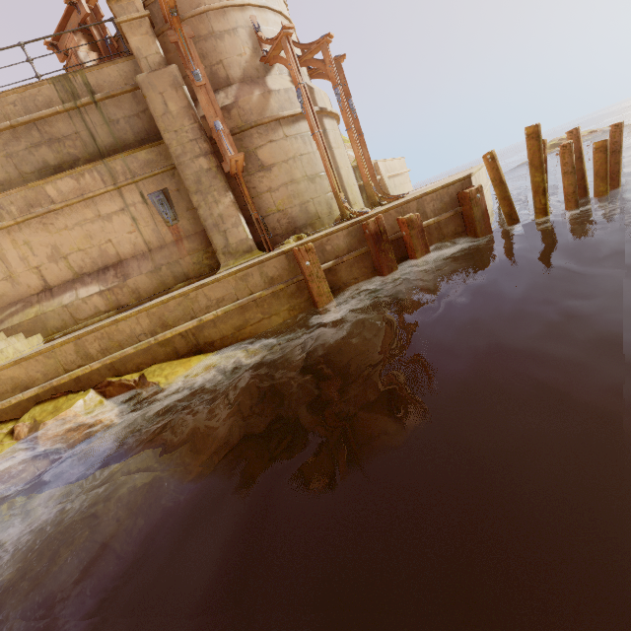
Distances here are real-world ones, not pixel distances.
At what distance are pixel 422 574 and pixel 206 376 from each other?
16.9 feet

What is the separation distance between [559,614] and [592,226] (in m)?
8.67

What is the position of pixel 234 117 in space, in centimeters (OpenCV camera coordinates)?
(-221, -536, 855)

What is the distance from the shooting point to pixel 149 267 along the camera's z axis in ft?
28.6

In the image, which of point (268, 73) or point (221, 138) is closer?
point (221, 138)

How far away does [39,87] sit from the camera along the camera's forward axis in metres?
7.88

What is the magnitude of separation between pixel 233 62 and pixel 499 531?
11223 millimetres

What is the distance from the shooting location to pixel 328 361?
21.9ft

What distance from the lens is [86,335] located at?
6434 mm

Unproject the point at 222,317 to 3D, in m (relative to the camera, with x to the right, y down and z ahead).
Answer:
(-2.07, 0.05, 7.02)

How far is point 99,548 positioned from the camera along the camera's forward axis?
3309 mm

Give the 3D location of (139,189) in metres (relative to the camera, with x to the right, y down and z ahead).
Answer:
(-4.81, -3.43, 8.62)

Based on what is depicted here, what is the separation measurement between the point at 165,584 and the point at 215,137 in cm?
885

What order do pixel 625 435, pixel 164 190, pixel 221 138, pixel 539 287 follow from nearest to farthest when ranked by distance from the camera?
pixel 625 435, pixel 539 287, pixel 221 138, pixel 164 190

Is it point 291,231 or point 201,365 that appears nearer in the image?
point 201,365

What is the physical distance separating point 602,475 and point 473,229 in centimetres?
630

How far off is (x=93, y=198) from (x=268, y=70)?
605 centimetres

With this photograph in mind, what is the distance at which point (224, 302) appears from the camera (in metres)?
6.96

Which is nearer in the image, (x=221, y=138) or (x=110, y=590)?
(x=110, y=590)

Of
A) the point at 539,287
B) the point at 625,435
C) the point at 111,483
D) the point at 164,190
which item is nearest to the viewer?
the point at 625,435

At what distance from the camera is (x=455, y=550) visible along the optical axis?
2.50 meters

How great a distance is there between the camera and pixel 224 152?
820 centimetres

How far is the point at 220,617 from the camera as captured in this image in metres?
2.70
